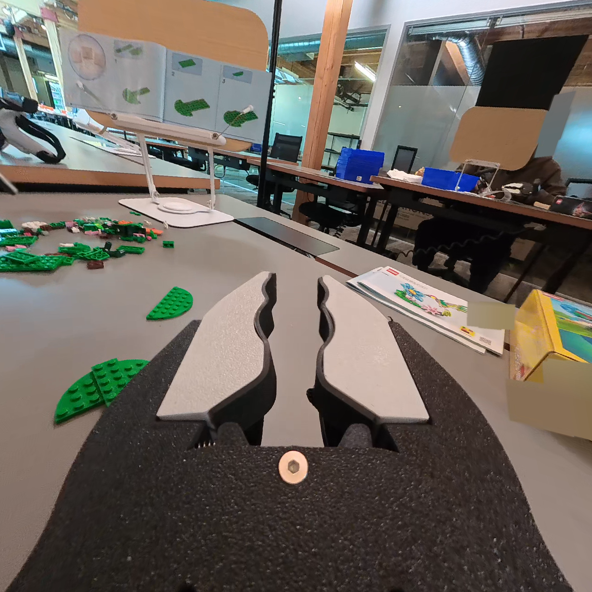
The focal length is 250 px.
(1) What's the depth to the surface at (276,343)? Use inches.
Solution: Around 9.7 inches.
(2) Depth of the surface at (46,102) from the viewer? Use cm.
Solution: Its depth is about 477.5 centimetres.
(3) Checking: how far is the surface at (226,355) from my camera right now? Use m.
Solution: Roughly 0.079 metres from the viewpoint.
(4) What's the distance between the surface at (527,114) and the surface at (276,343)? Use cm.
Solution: Somewhere around 155.9 centimetres.
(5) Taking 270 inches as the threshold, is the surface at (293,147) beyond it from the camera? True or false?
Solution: False
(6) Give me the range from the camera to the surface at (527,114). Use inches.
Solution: About 42.4 inches from the camera.
